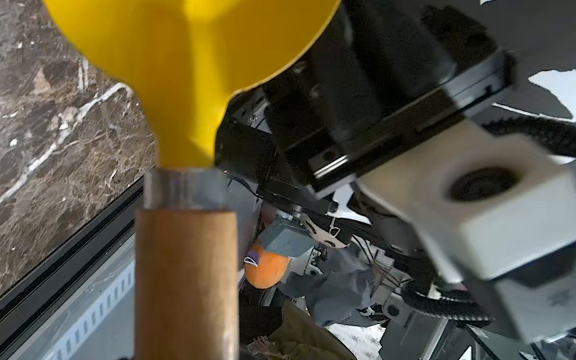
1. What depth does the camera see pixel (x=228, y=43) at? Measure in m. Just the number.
0.091
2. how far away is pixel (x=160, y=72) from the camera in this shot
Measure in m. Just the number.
0.081
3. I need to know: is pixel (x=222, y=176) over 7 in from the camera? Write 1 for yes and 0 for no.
0
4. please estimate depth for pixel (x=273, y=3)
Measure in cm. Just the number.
9.3
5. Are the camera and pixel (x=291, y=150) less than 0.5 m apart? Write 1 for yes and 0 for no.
1
